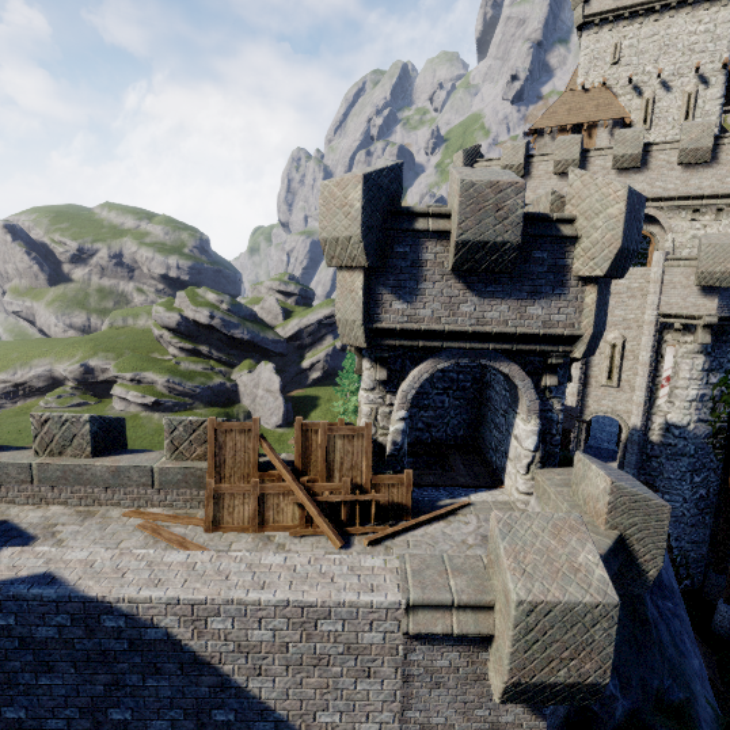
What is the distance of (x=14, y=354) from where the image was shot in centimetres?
6314

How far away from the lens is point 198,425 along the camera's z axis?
1019cm

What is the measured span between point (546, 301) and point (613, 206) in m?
2.26

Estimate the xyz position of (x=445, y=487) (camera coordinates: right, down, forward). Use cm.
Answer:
(219, 329, 1168)

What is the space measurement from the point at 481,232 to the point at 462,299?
4.84 feet

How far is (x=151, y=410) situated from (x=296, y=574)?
56.2m

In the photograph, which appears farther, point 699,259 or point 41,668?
point 699,259

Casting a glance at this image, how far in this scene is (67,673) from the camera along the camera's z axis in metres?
6.38

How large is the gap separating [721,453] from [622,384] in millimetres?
5948

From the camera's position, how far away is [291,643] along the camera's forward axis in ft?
20.4

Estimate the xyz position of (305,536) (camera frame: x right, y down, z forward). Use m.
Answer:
(-1.22, 3.59, 9.27)

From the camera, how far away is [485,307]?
944cm

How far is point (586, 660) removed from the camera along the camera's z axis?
550 centimetres

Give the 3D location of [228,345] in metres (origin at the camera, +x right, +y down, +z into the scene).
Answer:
(-19.95, -2.98, 64.75)

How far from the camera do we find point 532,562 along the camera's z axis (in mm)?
5770

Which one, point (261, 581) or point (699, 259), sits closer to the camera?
point (261, 581)

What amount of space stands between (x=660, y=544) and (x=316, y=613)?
6321 mm

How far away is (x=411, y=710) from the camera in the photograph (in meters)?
6.43

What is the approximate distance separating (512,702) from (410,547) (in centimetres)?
332

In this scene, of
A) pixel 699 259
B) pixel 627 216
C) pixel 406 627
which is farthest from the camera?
pixel 699 259

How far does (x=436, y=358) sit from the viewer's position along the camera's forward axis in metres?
9.91

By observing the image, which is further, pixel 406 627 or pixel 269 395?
pixel 269 395

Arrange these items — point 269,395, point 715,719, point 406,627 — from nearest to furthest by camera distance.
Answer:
1. point 406,627
2. point 715,719
3. point 269,395
